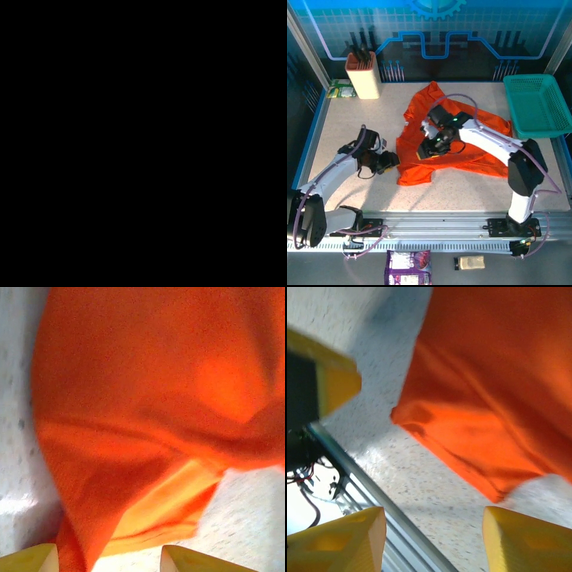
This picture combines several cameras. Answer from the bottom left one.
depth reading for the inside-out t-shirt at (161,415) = 16.1 cm
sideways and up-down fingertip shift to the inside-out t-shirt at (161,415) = 3.0 cm to the right; 2.1 cm up
